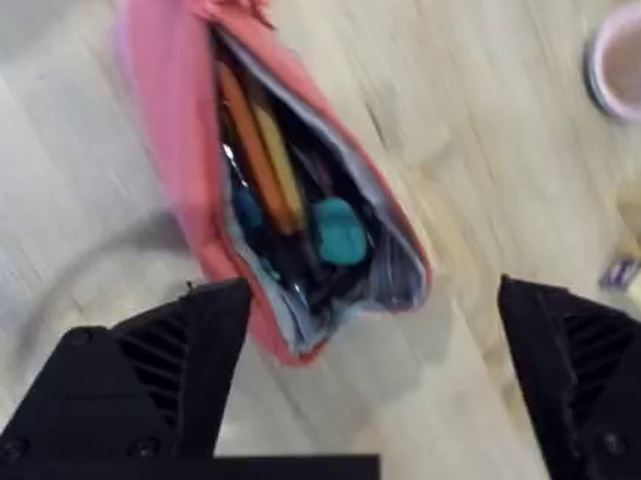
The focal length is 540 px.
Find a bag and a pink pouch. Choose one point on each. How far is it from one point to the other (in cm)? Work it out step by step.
Bag: pixel (292, 215), depth ≈ 30.5 cm
Pink pouch: pixel (170, 30), depth ≈ 24.1 cm
Gap in the image plane ≈ 9.1 cm
Depth gap = 30.5 - 24.1 = 6.4 cm
Total distance = sqrt(gap in the image plane^2 + depth gap^2) = sqrt(9.1^2 + 6.4^2) = 11.1 cm
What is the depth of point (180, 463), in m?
0.099
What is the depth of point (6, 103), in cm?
29.1
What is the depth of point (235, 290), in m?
0.174
